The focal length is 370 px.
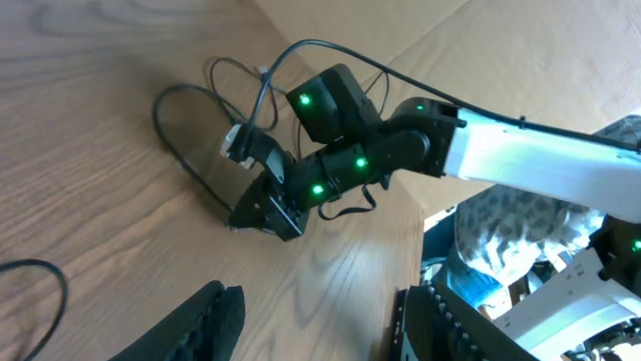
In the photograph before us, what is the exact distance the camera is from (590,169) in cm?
31.9

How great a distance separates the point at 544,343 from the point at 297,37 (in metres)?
0.780

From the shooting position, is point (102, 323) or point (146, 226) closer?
point (102, 323)

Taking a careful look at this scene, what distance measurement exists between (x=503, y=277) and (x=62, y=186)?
4.559ft

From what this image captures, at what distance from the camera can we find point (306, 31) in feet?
2.886

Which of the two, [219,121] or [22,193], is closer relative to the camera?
[22,193]

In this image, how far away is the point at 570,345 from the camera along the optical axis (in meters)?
0.406

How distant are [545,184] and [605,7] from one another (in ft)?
1.959

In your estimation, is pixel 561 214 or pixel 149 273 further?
pixel 561 214

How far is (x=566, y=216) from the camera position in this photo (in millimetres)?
1107

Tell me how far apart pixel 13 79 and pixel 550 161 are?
520mm

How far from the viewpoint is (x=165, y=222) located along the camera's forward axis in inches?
16.49

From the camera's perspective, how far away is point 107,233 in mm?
366

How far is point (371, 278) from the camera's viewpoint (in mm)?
671

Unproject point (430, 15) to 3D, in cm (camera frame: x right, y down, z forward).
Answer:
(23.8, -35.7, 78.5)

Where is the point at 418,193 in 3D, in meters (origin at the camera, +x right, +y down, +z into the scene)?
(0.264, 0.035, 1.001)

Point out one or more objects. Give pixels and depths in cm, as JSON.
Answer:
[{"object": "cardboard wall", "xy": [473, 10], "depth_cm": 75.7}]

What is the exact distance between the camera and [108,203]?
1.247 ft
